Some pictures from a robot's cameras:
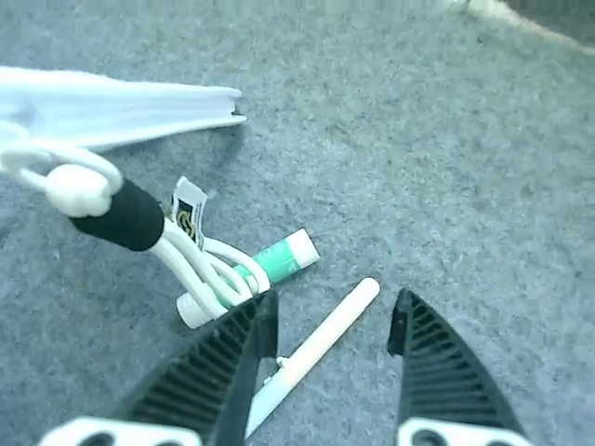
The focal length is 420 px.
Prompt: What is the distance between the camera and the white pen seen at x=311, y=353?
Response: Estimated at 21.8 cm.

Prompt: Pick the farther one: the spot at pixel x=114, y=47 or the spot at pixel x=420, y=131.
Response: That would be the spot at pixel x=114, y=47.

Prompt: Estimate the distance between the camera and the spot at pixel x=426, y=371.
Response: 9.2 cm.

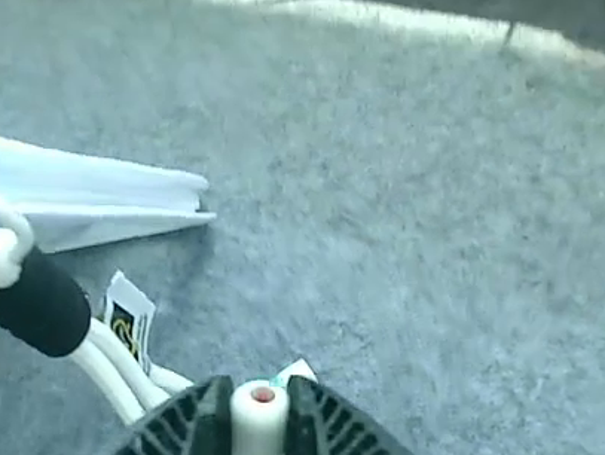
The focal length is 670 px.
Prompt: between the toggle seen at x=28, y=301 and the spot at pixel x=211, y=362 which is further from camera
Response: The spot at pixel x=211, y=362, by depth.

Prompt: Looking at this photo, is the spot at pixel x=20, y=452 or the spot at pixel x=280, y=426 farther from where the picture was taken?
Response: The spot at pixel x=20, y=452 sits farther back.

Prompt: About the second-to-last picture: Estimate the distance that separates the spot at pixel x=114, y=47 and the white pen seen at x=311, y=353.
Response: Straight line: 26.0 cm.

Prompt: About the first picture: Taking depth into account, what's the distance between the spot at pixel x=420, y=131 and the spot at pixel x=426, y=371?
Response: Just about 19.5 cm.

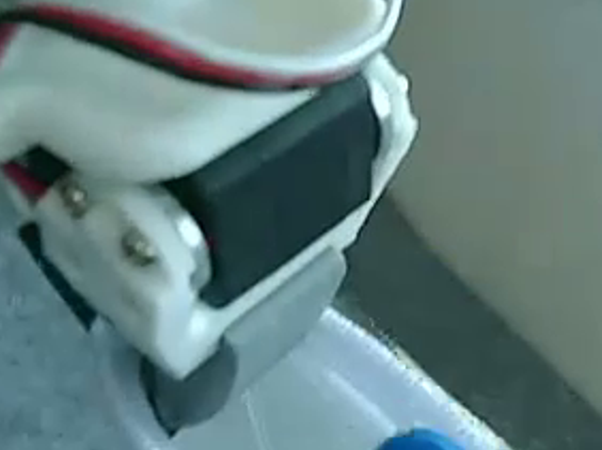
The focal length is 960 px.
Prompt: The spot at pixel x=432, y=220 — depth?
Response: The depth is 67.8 cm.

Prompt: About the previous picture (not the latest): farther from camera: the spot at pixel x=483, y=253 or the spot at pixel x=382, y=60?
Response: The spot at pixel x=382, y=60 is the more distant one.

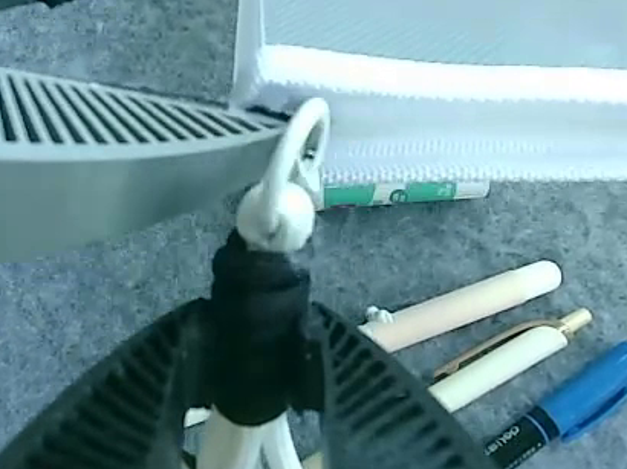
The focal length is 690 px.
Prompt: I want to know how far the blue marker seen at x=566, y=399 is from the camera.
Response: That's 22.8 cm.

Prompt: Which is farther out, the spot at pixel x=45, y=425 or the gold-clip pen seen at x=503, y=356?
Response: The gold-clip pen seen at x=503, y=356, I'd say.

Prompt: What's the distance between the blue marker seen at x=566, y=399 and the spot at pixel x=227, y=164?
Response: About 16.4 cm, straight-line.

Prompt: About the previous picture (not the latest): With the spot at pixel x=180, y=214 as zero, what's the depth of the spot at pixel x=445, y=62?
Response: Something like 55.4 cm.

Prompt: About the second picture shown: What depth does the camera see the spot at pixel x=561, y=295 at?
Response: The spot at pixel x=561, y=295 sits about 26.3 cm away.

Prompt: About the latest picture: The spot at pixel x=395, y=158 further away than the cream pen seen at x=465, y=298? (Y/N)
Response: N.

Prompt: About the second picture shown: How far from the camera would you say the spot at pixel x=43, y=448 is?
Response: Somewhere near 27.2 cm.

